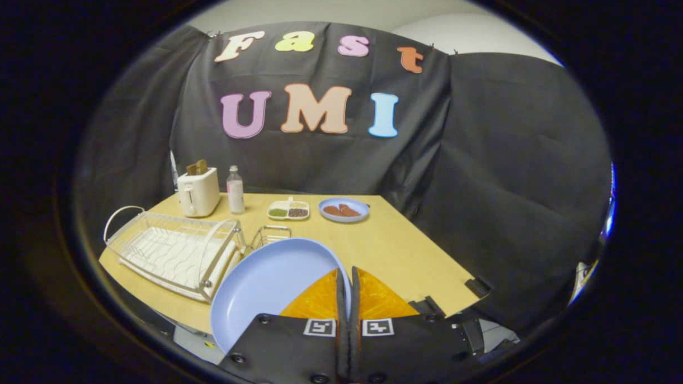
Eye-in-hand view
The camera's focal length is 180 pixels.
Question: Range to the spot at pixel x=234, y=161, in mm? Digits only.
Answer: 917

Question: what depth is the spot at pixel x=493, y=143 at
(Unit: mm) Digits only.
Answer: 671

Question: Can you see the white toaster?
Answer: Yes

